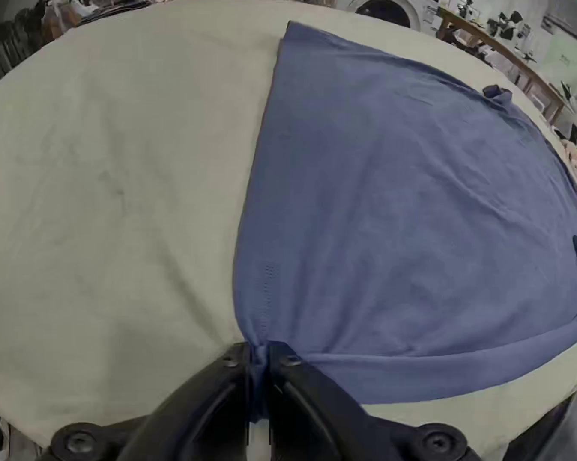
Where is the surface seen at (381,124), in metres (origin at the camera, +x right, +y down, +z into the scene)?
(0.090, -0.100, 0.210)

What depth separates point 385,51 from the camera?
1.207 feet

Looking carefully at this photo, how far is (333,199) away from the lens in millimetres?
180

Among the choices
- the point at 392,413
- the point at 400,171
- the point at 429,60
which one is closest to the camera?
the point at 392,413

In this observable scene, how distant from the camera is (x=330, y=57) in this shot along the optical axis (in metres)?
0.28

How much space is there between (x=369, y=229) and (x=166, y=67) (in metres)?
0.28

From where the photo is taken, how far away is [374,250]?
17.7 cm

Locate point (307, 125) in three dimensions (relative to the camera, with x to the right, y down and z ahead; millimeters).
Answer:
(18, -88, 194)

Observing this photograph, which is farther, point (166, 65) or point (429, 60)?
point (429, 60)

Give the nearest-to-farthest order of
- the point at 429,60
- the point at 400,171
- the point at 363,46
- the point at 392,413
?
the point at 392,413 → the point at 400,171 → the point at 363,46 → the point at 429,60

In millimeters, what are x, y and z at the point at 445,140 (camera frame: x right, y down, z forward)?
(171, -96, 220)

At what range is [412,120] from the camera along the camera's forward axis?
0.726 ft

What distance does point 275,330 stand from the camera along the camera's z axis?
0.484 ft

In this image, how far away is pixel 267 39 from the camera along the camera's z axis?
295 millimetres

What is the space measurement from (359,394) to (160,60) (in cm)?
40.3

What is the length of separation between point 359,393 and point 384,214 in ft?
0.45

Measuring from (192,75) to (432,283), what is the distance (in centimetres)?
30.8

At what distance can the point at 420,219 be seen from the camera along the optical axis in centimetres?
19.6

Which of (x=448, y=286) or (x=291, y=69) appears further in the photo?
(x=291, y=69)

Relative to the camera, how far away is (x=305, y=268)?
0.534 ft

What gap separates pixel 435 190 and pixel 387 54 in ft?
0.89

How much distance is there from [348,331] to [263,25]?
48.8 centimetres

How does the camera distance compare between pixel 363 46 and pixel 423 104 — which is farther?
pixel 363 46
